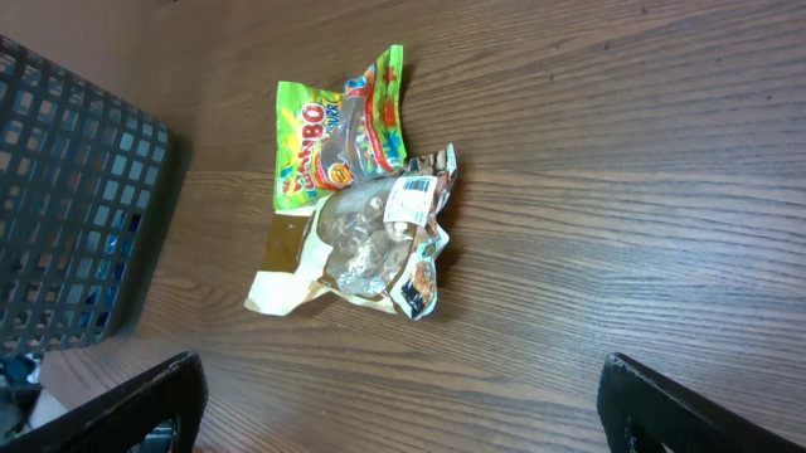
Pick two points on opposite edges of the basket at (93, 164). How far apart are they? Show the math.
Real span ≈ 35.4 cm
Edge pixels: (93, 84), (93, 342)
Span in pixels = 342 - 84 = 258 px
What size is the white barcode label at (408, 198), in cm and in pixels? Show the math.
Real span ≈ 4.1 cm
Edge pixels: (389, 195), (433, 202)
Span in pixels = √((433 - 389)² + (202 - 195)²) = 45 px
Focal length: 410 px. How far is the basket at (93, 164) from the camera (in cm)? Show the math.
Distance from the camera = focal length × real span / span in pixels = 410 × 35.4 / 258 = 56.3 cm
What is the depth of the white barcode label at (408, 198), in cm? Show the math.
Distance from the camera = focal length × real span / span in pixels = 410 × 4.1 / 45 = 37.4 cm
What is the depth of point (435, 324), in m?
0.348
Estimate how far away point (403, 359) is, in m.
0.356
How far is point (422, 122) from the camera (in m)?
0.406
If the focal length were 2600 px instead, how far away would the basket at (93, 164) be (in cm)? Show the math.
Distance from the camera = focal length × real span / span in pixels = 2600 × 35.4 / 258 = 356.7 cm
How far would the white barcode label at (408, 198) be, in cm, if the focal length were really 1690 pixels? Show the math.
Distance from the camera = focal length × real span / span in pixels = 1690 × 4.1 / 45 = 154.0 cm
